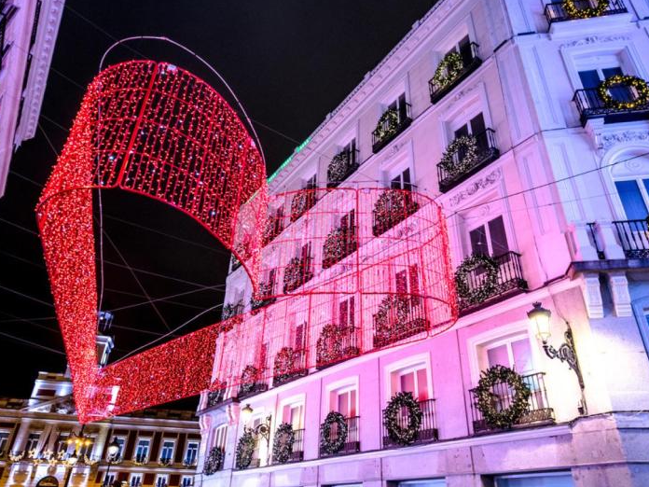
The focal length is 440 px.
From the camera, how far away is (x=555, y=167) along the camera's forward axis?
36.0ft

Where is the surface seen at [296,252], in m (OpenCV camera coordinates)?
(-1.31, 0.41, 21.23)

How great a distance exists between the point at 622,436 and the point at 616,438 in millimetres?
110

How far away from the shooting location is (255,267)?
26.1 feet

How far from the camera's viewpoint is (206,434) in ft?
72.2

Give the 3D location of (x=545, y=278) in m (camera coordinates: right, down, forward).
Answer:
(5.12, 0.80, 10.16)

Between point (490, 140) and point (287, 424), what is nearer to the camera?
point (490, 140)

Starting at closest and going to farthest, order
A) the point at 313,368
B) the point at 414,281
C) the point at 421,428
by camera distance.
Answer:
the point at 421,428, the point at 414,281, the point at 313,368

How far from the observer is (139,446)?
50620mm

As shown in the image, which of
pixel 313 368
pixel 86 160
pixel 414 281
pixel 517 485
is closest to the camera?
pixel 86 160

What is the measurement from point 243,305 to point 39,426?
40842 millimetres

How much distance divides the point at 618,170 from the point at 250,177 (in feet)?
30.4

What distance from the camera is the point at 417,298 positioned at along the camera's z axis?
13064 mm

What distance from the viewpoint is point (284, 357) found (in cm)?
1817

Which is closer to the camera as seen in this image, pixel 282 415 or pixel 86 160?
pixel 86 160

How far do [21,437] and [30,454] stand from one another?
232 cm

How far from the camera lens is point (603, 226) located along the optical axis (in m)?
9.61

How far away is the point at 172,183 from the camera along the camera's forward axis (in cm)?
616

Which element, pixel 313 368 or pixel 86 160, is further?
pixel 313 368

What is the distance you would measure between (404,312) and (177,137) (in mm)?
8998

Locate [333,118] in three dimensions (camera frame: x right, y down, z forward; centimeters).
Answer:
(43, -605, 2109)

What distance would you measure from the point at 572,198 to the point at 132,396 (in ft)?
57.7

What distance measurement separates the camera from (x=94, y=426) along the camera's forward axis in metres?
50.3
